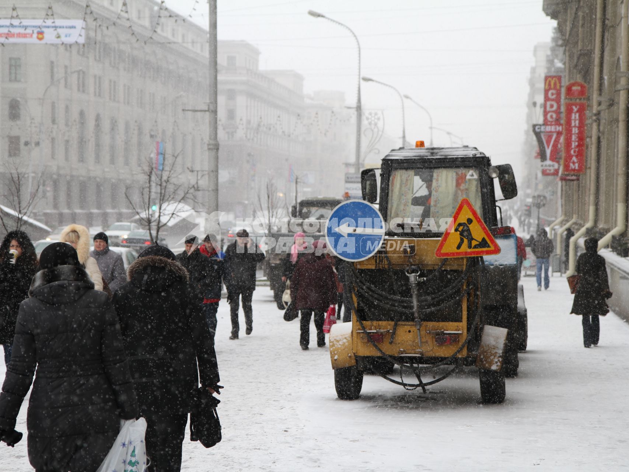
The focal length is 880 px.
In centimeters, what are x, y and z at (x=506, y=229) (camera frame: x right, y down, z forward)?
(239, -8, 1098)

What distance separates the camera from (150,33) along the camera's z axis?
73032 millimetres

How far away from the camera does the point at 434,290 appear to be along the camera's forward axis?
918 cm

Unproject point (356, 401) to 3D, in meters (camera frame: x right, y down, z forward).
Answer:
(0.44, 1.74, 9.33)

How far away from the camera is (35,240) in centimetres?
4297

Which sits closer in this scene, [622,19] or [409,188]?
[409,188]

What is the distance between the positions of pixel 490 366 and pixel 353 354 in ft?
4.58

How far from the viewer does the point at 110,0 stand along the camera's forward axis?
69026mm

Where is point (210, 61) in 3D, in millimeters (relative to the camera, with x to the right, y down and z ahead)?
(-2242, -3751, 18995)

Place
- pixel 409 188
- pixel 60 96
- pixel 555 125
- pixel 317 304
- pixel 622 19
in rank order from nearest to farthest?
pixel 409 188
pixel 317 304
pixel 622 19
pixel 555 125
pixel 60 96

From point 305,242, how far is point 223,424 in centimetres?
828

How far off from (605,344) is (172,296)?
10.5m

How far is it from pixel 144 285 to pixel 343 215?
4439mm

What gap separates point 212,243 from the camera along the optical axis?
1307cm

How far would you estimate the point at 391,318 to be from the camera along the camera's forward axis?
9.26m

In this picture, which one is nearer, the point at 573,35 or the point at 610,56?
the point at 610,56

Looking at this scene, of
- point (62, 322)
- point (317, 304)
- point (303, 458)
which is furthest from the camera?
point (317, 304)

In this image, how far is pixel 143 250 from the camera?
5.39m

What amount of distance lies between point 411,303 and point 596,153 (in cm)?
2022

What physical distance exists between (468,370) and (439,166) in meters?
3.04

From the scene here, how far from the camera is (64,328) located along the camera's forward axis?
14.5 ft

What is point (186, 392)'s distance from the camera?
4912 millimetres

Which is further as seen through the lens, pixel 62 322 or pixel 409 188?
pixel 409 188
